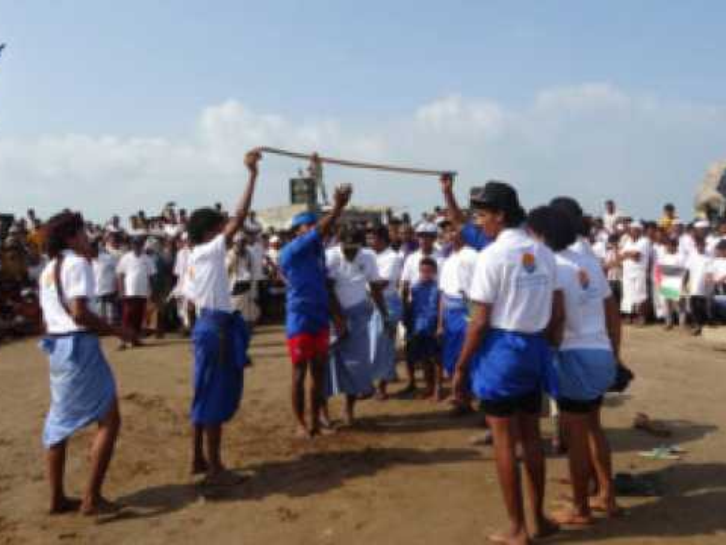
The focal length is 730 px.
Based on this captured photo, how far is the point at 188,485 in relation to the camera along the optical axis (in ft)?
18.0

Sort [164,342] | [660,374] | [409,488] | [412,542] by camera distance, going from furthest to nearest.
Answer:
[164,342]
[660,374]
[409,488]
[412,542]

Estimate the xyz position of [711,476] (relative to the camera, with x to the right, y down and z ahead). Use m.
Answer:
(2.57, 1.50, 5.48)

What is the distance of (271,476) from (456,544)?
1.84 m

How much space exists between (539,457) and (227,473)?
2.47 meters

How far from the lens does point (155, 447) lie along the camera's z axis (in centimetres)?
649

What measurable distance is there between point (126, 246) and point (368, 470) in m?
10.4

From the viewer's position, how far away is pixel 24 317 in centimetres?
1451

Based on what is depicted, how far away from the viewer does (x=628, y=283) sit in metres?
14.5

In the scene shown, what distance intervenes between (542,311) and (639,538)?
1480 mm

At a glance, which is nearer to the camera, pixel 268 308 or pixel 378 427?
pixel 378 427

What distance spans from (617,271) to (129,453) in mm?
11451

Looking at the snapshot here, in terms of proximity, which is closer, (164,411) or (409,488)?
(409,488)

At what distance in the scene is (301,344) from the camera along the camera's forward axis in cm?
646

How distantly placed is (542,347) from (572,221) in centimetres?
89

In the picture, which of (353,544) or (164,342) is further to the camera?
(164,342)

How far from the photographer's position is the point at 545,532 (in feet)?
14.3

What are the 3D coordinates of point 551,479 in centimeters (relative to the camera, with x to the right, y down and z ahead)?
(140, 153, 547)

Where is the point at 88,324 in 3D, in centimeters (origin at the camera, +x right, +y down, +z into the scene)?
(-180, 34, 474)

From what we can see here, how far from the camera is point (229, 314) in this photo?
5.49 m

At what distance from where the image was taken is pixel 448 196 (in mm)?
5974

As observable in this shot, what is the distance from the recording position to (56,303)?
4813 mm

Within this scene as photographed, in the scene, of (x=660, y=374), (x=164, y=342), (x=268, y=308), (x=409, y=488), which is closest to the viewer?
(x=409, y=488)
